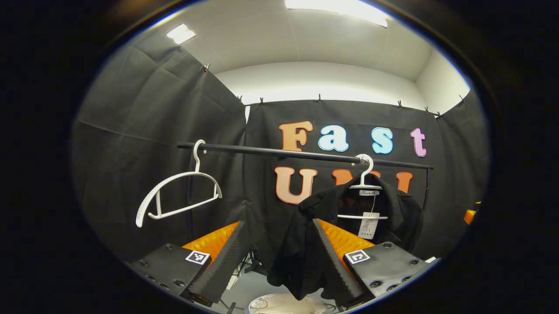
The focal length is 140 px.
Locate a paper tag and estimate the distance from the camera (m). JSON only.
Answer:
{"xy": [368, 226], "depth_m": 0.286}

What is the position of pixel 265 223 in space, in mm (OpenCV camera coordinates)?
(-136, 678, 1183)

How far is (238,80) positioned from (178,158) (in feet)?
7.545

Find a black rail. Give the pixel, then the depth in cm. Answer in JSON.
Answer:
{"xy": [284, 152], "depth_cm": 34.0}

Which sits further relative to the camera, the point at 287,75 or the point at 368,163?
the point at 287,75

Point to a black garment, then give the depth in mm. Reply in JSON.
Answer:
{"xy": [349, 226], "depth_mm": 321}

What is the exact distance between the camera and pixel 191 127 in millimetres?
688

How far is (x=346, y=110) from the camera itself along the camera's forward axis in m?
1.127

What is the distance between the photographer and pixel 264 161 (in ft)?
4.194

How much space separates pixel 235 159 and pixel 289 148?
0.480 meters

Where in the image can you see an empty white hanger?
[179,192]

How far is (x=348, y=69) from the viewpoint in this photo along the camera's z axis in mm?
1811

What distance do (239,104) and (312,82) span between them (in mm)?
1351

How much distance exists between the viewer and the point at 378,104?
1025 millimetres

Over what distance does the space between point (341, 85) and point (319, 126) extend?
133.9cm

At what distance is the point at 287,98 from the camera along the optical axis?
1392 mm

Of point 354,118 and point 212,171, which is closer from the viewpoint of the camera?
point 212,171

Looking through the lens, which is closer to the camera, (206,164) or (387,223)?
(387,223)

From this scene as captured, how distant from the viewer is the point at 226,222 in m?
0.952

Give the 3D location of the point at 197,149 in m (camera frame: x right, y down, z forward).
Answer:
(-0.221, -0.030, 0.327)

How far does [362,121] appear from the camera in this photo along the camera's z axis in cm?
103.8

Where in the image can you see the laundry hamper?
(286, 304)
